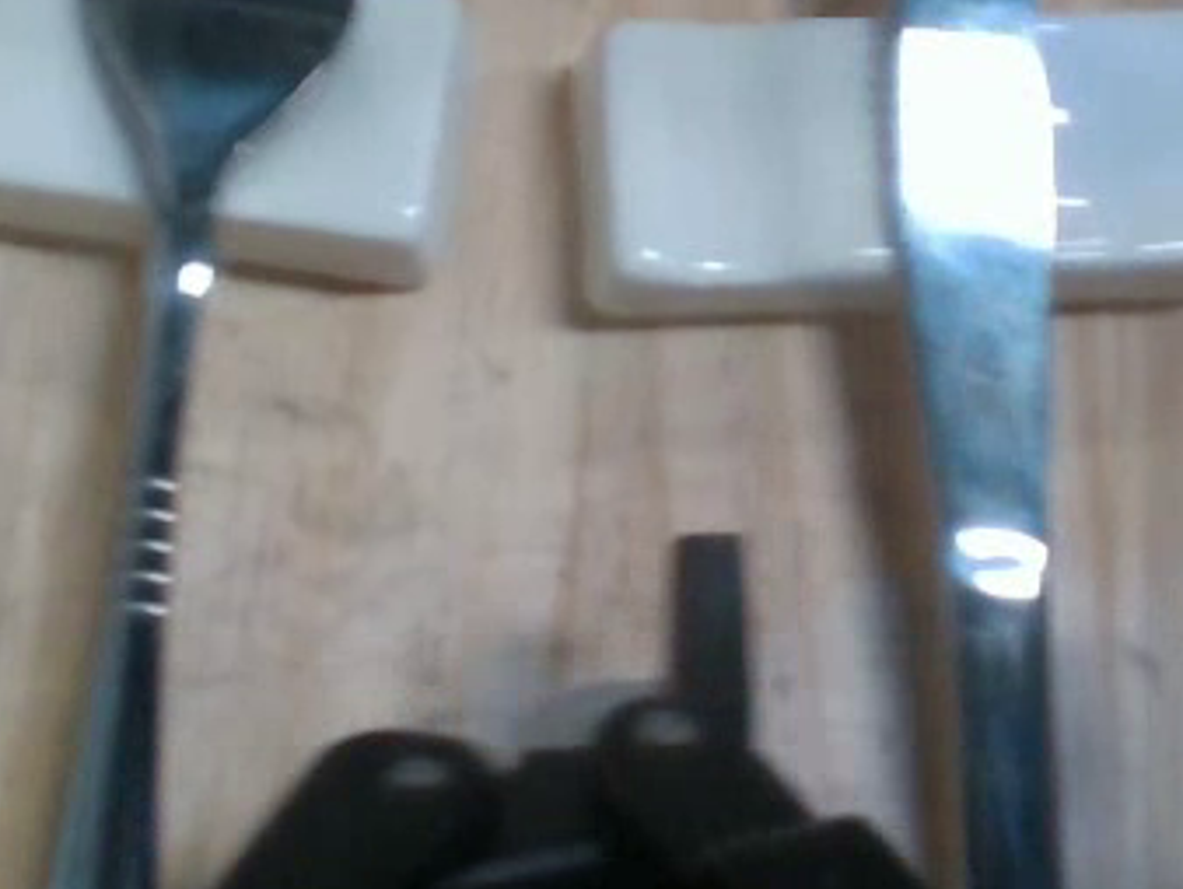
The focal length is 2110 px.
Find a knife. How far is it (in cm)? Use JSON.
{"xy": [967, 96], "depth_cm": 23.3}
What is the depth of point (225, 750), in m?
0.224
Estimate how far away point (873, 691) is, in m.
0.232
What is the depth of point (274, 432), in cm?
23.2
